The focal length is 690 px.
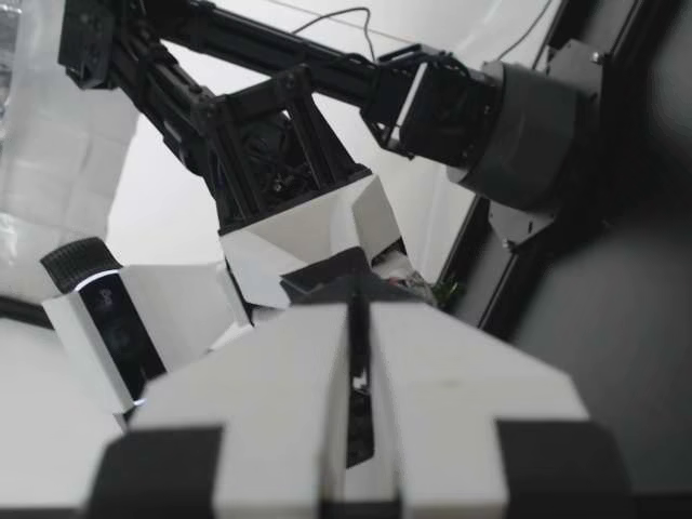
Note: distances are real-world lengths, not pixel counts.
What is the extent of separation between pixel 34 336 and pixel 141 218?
9.72 inches

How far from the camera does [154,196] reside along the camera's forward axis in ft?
3.441

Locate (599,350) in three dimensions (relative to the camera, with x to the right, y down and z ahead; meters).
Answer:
(0.171, 0.070, 0.509)

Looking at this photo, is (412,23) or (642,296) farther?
(412,23)

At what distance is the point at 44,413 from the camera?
0.997m

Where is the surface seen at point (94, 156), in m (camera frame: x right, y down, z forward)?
(-0.378, -0.139, 0.956)

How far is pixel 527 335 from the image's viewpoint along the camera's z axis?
0.626m

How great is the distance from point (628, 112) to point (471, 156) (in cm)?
13.4

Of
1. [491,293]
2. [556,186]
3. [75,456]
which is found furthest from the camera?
[75,456]

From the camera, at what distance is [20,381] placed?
1013 millimetres

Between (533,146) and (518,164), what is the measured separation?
0.79 inches

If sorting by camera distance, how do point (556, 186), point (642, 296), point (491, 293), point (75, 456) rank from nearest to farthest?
point (642, 296) → point (556, 186) → point (491, 293) → point (75, 456)

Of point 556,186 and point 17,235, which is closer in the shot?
point 556,186

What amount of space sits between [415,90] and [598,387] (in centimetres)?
27.9

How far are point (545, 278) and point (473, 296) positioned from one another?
162 mm

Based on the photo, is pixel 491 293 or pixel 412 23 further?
pixel 412 23

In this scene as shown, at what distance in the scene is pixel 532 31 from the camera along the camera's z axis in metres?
0.819

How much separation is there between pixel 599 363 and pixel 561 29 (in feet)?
1.270

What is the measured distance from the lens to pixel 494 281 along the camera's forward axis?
2.395ft

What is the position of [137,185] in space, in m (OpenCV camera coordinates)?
(-0.347, -0.107, 1.044)

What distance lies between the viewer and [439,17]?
1036mm

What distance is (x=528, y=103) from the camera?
588mm

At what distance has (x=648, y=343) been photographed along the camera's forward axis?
0.458m
